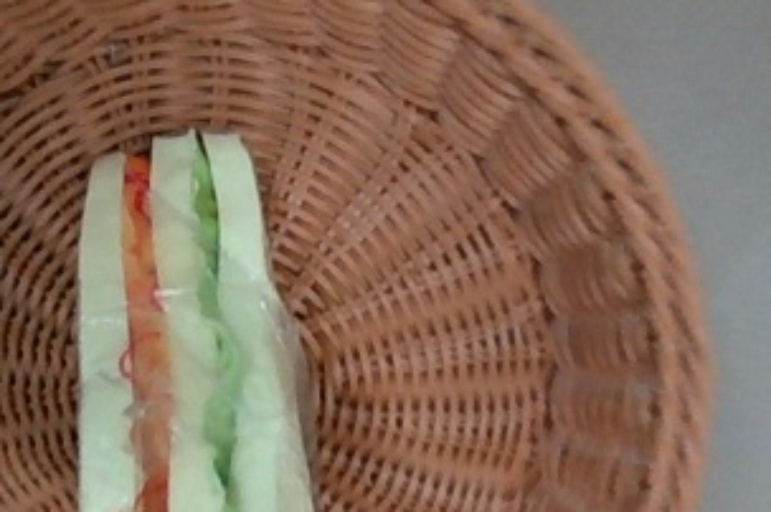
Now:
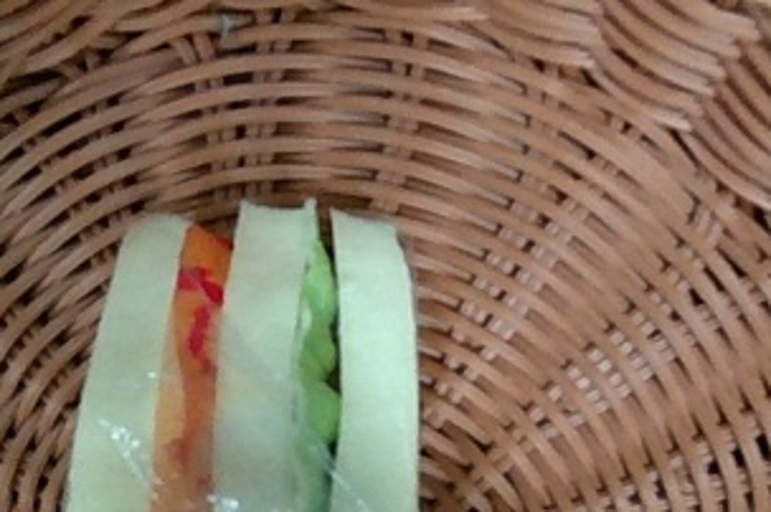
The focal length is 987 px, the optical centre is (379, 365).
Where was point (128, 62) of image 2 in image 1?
[59, 78]
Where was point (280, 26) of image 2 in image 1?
[143, 45]
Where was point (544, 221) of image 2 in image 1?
[308, 134]
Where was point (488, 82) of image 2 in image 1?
[265, 61]
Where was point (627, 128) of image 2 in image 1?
[348, 76]
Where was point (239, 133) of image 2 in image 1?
[128, 108]
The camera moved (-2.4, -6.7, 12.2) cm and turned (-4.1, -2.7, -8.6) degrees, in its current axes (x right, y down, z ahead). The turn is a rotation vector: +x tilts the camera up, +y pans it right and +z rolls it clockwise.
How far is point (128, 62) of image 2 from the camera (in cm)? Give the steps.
Match in image 1: (59, 78)
Lens distortion: small
Without the rotation = (59, 78) rotated by (4.1, 2.7, 8.6) degrees = (154, -38)
Parallax in y = -38 − 62 = -100 px
Pixels from centre = -38 − 365 = -403 px
Depth = (focal length × move down − pixels from centre × move ahead) ÷ parallax = (987 × (-6.7) − (-403) × 12.2) ÷ (-100) = (-6612.9 − (-4916.6)) ÷ (-100) = -1696.3 ÷ (-100) = 17.0 cm
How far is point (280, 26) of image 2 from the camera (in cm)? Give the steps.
Match in image 1: (143, 45)
Lens distortion: small
Without the rotation = (143, 45) rotated by (4.1, 2.7, 8.6) degrees = (242, -61)
Parallax in y = -61 − 26 = -87 px
Pixels from centre = -61 − 365 = -426 px
Depth = (focal length × move down − pixels from centre × move ahead) ÷ parallax = (987 × (-6.7) − (-426) × 12.2) ÷ (-87) = (-6612.9 − (-5197.2)) ÷ (-87) = -1415.7 ÷ (-87) = 16.3 cm
